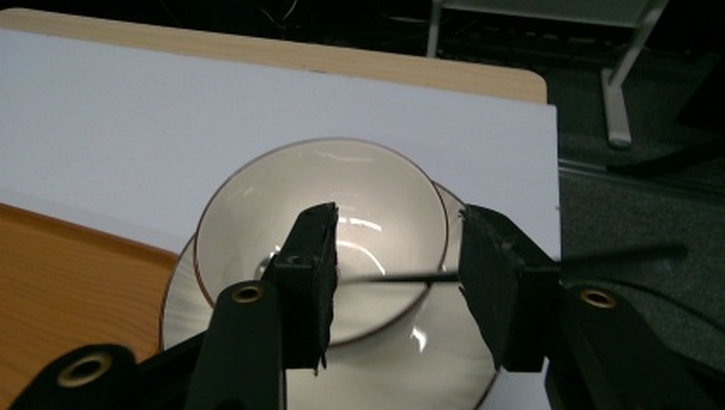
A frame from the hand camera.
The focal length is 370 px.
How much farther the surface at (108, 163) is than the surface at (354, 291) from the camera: 4.0 in.
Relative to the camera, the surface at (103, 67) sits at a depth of 16.4 in.
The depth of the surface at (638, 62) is 63.0 in.
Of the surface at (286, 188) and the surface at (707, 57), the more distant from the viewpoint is the surface at (707, 57).
